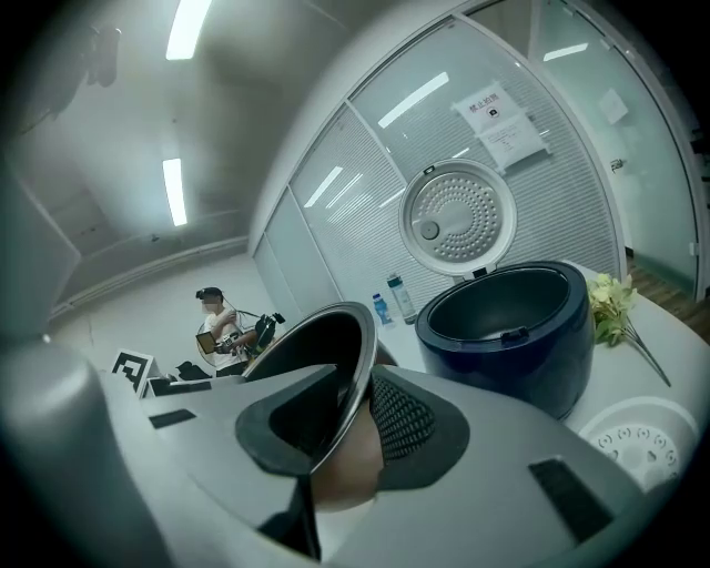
> camera to the spot at pixel (286, 271) distance pls
Answer in m.
2.4
> camera to the spot at pixel (320, 217) distance pls
Answer in m.
1.6
> camera to the spot at pixel (204, 253) distance pls
Answer in m.
2.6
> camera to the spot at pixel (254, 302) distance pls
Answer in m.
3.1
> camera to the spot at pixel (330, 139) distance pls
Answer in m.
1.2
> camera to the spot at pixel (476, 204) distance pls
Answer in m.
0.3
> The spot at pixel (476, 204) and the spot at pixel (320, 217): distance? Answer in m.
1.5
